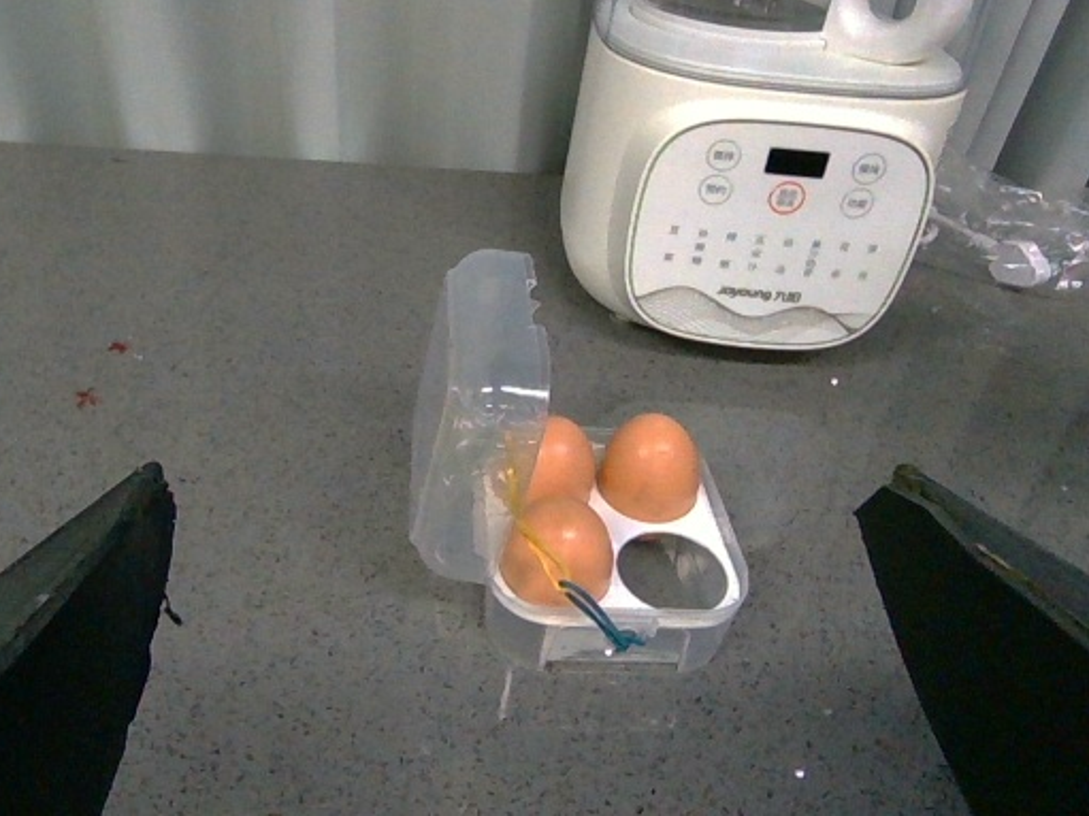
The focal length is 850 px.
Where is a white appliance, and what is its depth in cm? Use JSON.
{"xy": [764, 118], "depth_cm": 41.6}
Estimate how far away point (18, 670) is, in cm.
6.8
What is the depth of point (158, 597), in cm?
9.6
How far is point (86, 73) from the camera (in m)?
0.686
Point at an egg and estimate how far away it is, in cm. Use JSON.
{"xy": [648, 469], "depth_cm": 34.4}
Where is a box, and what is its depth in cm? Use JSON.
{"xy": [678, 591], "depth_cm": 32.4}
